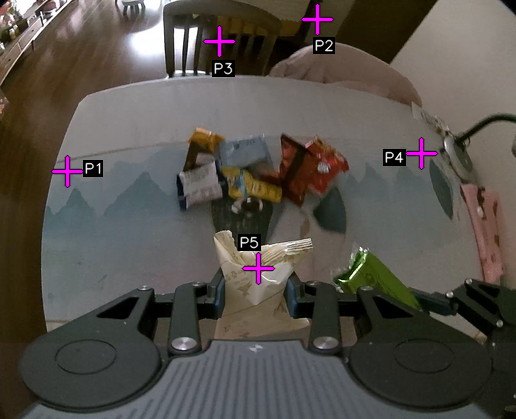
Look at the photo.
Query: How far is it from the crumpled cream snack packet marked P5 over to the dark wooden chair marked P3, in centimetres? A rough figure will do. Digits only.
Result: 199
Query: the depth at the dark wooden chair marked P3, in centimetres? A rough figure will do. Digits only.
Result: 153
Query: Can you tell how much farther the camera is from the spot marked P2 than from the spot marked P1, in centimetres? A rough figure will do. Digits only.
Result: 114
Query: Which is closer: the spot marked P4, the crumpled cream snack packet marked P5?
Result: crumpled cream snack packet marked P5
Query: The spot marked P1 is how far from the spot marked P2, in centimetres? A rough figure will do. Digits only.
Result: 211
